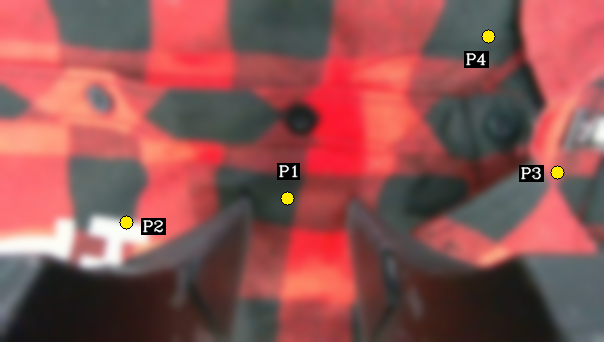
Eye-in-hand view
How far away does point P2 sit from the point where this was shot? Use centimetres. 15.1 centimeters.
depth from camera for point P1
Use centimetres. 14.1 centimeters.
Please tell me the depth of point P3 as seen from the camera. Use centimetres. 12.7 centimeters.
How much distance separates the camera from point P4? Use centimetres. 11.4 centimeters.
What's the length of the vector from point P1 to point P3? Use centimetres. 11.5 centimeters.
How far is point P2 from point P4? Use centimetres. 17.8 centimeters.
